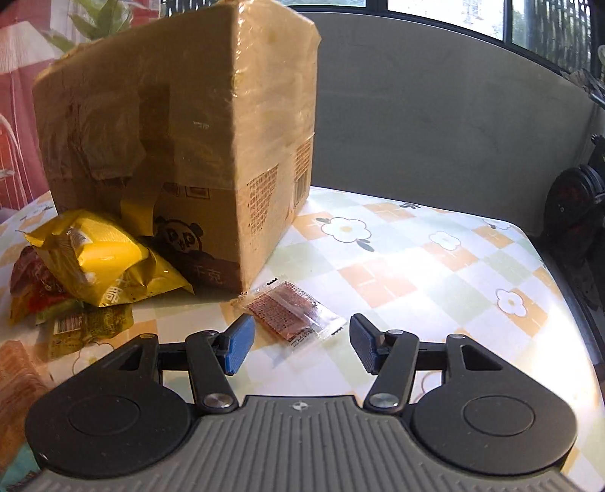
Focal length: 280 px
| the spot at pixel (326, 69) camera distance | 113 cm |
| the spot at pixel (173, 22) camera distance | 11 cm |
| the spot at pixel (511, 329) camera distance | 19 cm |
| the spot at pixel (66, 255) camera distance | 13 cm |
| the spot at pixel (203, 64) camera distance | 13 cm |
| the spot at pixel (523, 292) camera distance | 23 cm |
